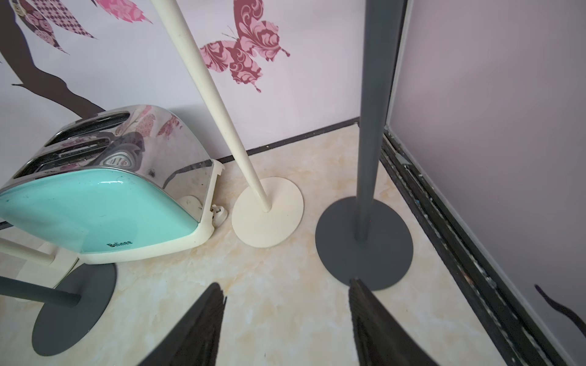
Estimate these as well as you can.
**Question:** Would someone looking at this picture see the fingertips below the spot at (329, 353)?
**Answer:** no

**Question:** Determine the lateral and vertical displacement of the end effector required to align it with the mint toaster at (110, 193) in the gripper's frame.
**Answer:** 0.222 meters left, then 0.047 meters down

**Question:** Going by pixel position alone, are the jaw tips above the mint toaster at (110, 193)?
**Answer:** no

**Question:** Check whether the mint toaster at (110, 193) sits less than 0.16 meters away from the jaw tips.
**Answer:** no

